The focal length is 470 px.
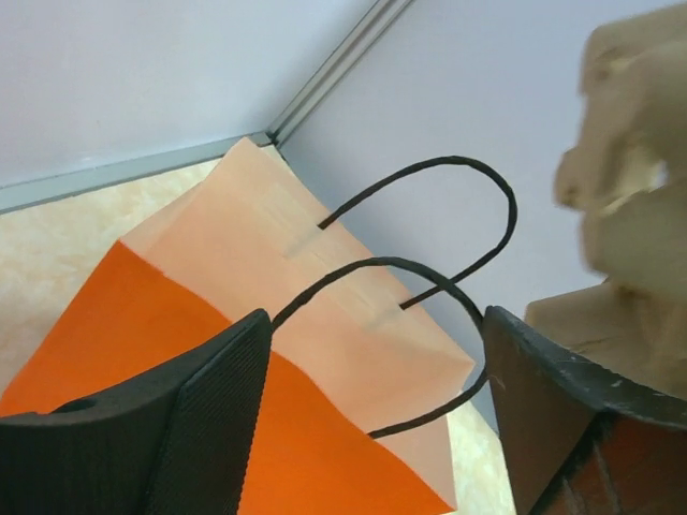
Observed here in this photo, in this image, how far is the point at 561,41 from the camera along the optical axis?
573 mm

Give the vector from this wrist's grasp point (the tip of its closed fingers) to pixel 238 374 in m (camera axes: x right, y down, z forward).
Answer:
(-0.036, 0.009, -0.033)

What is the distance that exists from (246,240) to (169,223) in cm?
4.3

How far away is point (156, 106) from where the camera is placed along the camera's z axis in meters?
0.524

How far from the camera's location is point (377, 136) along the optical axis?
742mm

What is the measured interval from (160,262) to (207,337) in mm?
42

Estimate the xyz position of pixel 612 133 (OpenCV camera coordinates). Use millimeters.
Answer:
(73, -34, 121)

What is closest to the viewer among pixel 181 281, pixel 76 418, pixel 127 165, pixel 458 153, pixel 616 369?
pixel 76 418

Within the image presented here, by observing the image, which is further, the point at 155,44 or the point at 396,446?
the point at 155,44

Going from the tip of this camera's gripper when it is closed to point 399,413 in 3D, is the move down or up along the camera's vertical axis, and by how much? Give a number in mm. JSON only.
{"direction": "down", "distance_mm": 68}

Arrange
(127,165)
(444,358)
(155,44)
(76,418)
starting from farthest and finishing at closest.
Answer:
(127,165) → (155,44) → (444,358) → (76,418)

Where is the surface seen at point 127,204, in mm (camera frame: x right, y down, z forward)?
(-238, -59, 528)

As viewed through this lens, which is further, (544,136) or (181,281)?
(544,136)

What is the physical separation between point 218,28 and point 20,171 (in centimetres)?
23.7

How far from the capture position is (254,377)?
129 mm

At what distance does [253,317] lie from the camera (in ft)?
0.450

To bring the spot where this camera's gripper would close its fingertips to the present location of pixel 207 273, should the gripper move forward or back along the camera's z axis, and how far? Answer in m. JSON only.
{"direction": "forward", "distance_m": 0.067}

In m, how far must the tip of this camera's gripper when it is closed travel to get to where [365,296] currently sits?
0.142

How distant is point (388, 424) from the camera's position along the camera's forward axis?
244 millimetres

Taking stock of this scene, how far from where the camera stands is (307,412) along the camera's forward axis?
0.229 m

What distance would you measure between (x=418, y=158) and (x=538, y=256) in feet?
0.786

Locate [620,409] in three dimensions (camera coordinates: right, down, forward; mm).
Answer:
(42, 23, 67)

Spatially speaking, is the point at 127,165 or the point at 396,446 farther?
the point at 127,165

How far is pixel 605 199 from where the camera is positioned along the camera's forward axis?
126mm

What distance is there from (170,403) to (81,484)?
2.2 cm

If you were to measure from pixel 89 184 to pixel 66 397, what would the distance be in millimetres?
300

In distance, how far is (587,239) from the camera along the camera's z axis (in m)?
0.131
